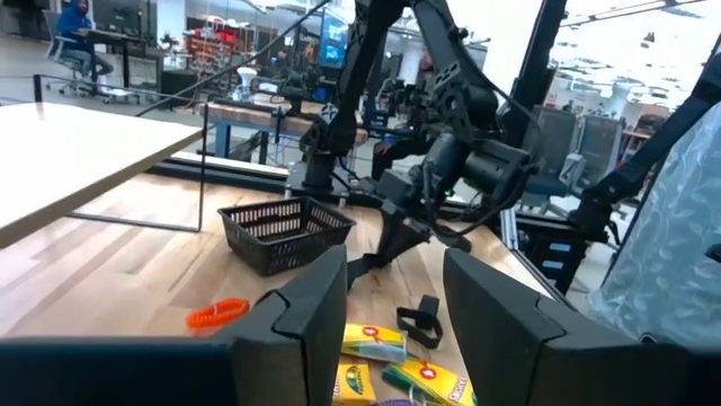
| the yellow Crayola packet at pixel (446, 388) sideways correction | Right 2.4 in |
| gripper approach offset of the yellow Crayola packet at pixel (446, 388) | 5.8 in |
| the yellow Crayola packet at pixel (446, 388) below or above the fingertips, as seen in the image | Below |
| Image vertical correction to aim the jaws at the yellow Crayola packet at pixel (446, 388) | Down |
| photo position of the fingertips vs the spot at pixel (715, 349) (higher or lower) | Higher |
